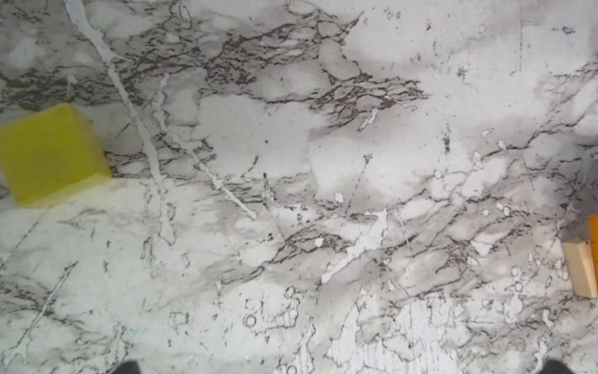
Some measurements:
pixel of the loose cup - Not visible.
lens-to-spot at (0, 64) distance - 0.207 m.
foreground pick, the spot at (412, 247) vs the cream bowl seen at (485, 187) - Not in the image.
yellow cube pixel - (49, 155)
